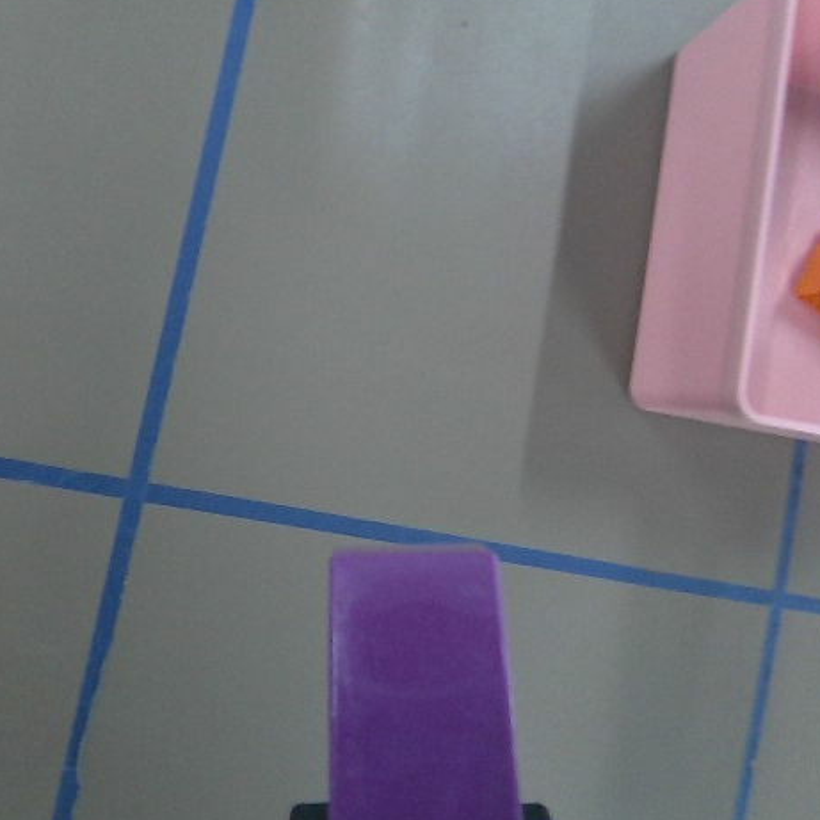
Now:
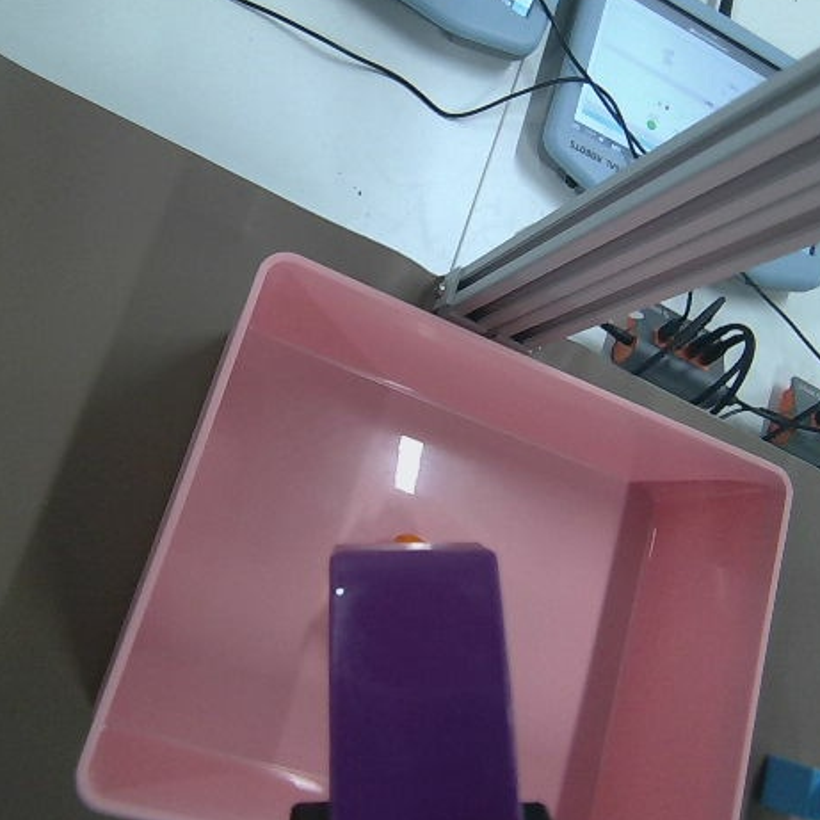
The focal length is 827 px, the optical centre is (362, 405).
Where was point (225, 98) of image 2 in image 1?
out of view
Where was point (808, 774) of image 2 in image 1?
out of view
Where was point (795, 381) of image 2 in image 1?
out of view
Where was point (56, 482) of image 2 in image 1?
[571, 200]
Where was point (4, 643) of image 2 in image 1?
[559, 339]
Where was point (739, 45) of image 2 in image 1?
out of view
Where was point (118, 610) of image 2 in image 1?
[635, 305]
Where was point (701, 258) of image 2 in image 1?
out of view
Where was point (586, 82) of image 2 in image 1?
out of view
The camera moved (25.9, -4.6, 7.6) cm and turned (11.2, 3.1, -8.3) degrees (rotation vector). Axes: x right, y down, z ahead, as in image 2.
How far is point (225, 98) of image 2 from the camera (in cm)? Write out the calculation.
In image 1: out of view, so can't triangulate
Depth by eye ≈ 60.1 cm
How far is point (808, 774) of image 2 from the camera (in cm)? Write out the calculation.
In image 1: out of view, so can't triangulate
Depth by eye ≈ 52.4 cm
